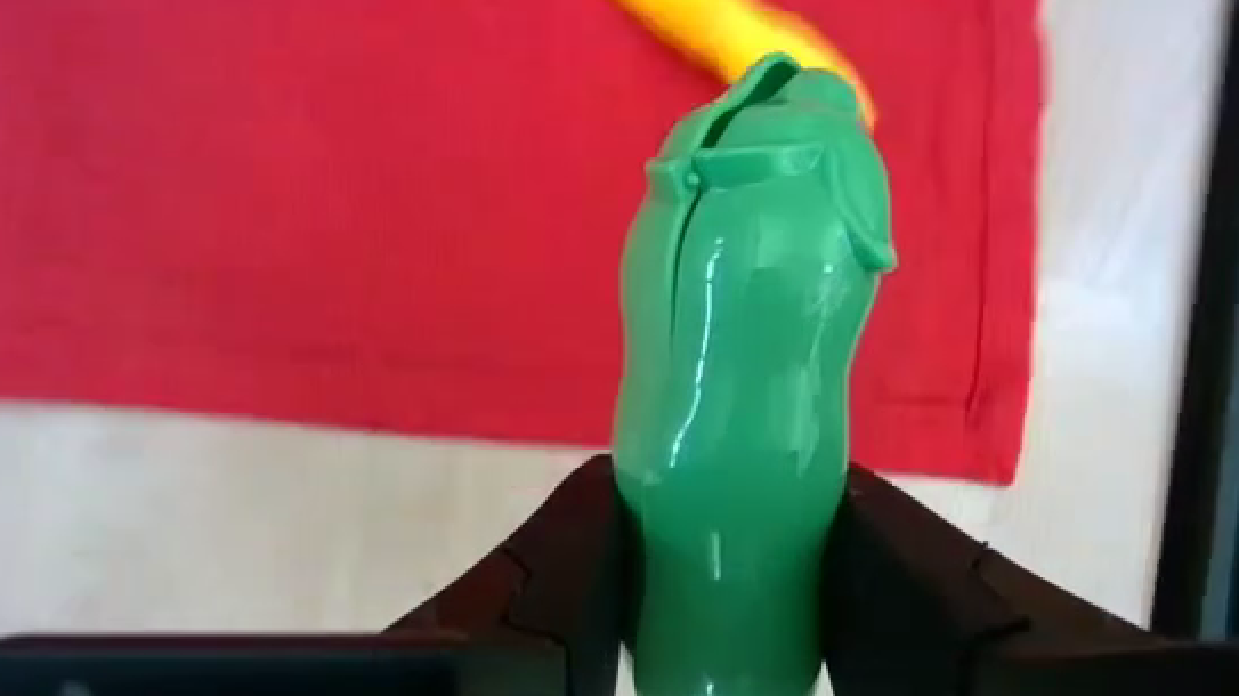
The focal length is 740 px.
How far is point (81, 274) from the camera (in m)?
0.134
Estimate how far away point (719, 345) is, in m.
0.077
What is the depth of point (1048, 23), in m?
0.170
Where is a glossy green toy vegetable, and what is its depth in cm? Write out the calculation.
Location: (744, 350)
Edges: (621, 381), (848, 423)
Size in the image = √((848 − 621)² + (423 − 381)²) = 231 px
Physical size ≈ 2.6 cm
Distance = focal length × physical size ÷ size in the image = 740 × 2.6 ÷ 231 = 8.3 cm
